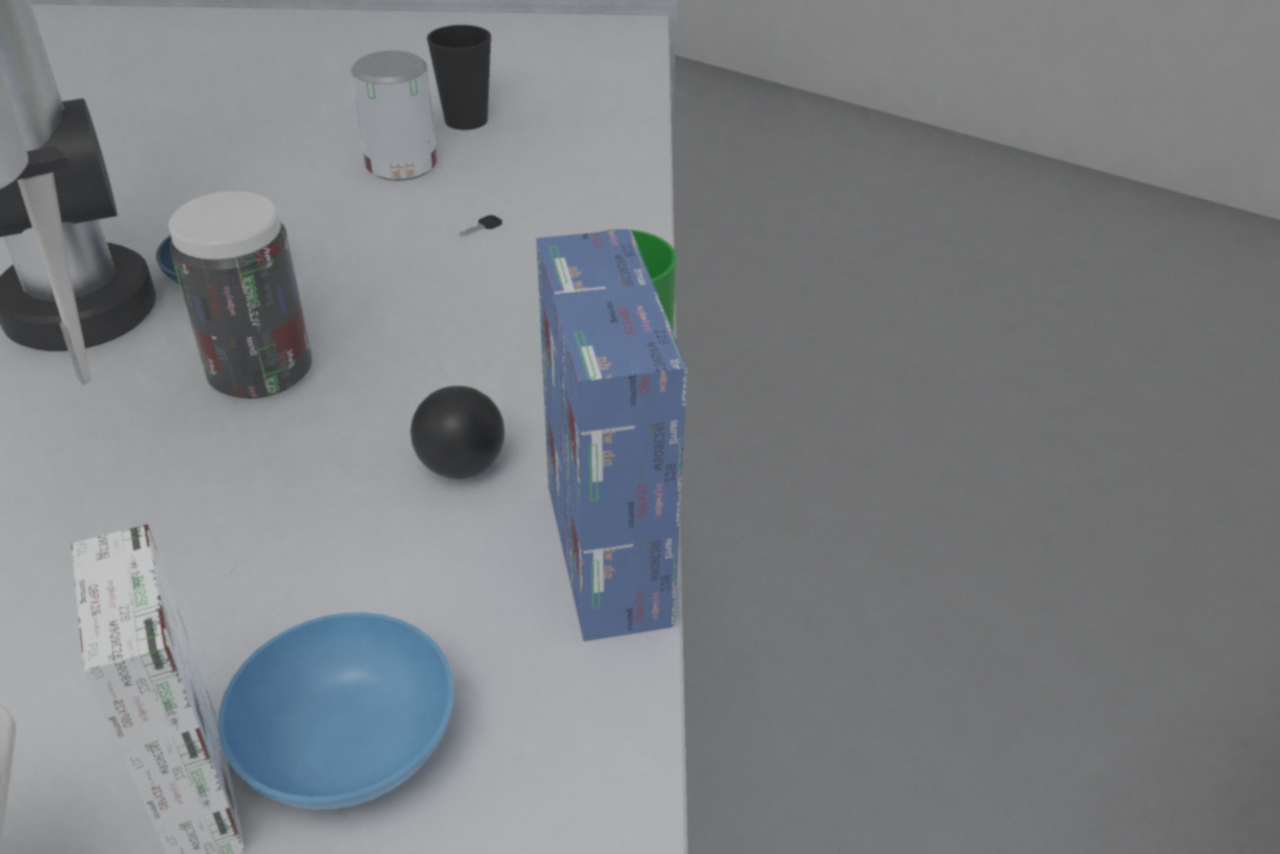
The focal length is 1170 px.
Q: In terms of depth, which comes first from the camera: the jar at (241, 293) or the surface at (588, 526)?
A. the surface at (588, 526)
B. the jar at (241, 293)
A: A. the surface at (588, 526)
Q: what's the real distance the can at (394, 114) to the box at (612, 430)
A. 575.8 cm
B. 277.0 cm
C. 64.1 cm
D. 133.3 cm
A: C. 64.1 cm
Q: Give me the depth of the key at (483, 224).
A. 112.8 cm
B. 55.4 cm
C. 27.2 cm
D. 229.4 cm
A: A. 112.8 cm
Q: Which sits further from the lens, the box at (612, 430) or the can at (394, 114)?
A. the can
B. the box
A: A. the can
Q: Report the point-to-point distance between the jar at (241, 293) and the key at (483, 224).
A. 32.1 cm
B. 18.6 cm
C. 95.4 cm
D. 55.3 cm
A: A. 32.1 cm
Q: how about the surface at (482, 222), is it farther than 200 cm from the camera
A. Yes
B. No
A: B. No
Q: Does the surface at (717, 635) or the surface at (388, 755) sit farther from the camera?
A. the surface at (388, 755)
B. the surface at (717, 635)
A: B. the surface at (717, 635)
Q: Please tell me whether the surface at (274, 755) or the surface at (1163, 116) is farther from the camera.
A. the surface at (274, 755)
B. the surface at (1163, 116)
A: B. the surface at (1163, 116)
